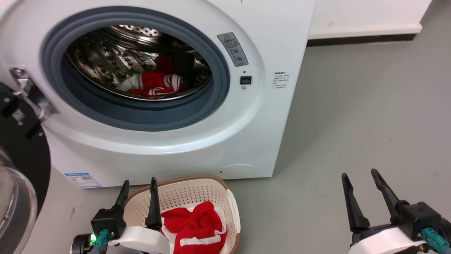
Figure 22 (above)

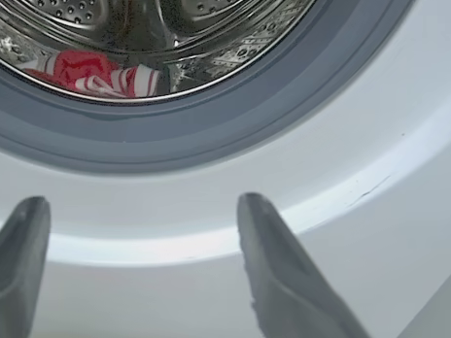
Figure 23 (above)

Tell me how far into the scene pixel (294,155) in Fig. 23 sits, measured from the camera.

Approx. 35.0 centimeters.

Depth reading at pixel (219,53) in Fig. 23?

Approx. 65.5 centimeters.

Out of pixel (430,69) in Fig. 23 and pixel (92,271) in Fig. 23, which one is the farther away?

Pixel (92,271) in Fig. 23.

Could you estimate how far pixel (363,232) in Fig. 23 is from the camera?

Approx. 37.7 centimeters.

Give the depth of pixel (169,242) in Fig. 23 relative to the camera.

Approx. 38.1 centimeters.

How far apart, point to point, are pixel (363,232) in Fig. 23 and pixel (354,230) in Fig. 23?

Approx. 0.8 centimeters.

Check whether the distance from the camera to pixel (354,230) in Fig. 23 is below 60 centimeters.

Yes.

